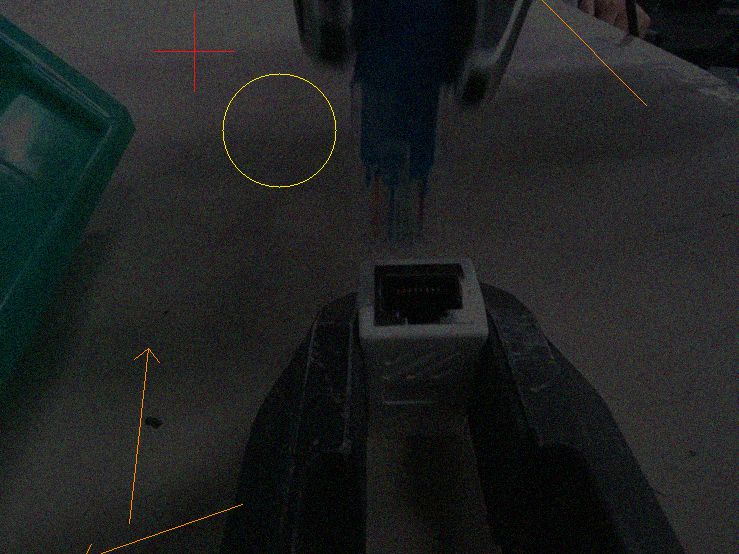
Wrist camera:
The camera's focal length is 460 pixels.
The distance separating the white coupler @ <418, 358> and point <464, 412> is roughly 1.7cm.
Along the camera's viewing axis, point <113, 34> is 25.9cm out.
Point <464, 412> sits 8.5cm from the camera.
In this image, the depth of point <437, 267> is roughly 8.4cm.
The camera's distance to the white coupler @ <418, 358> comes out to 7.6cm.
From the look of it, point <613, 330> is 10.2cm from the camera.
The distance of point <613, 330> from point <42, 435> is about 12.2cm.
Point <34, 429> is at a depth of 9.0cm.
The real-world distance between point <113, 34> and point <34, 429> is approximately 25.4cm.
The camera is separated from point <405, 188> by 7.5cm.
